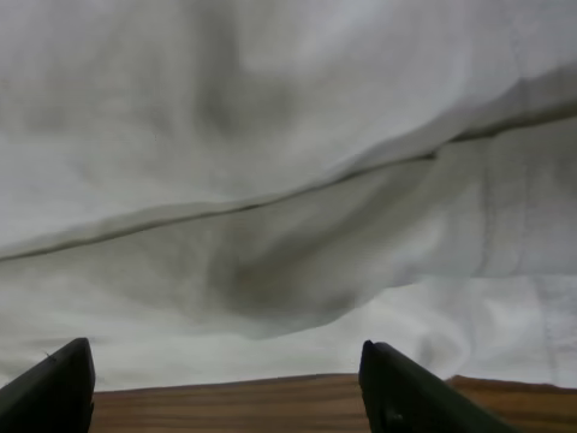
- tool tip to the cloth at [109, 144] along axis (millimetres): 58
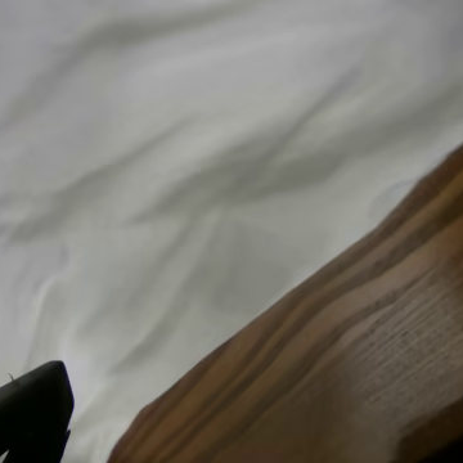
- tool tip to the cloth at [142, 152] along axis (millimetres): 96
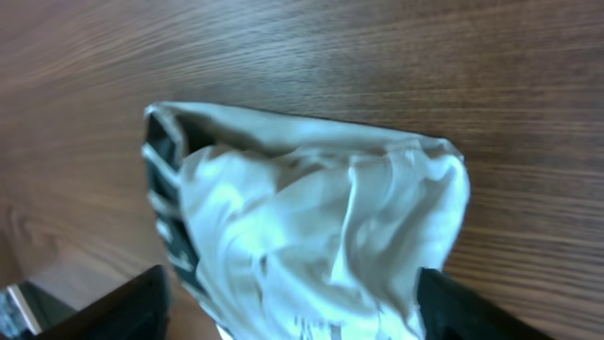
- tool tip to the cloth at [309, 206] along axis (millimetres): 36
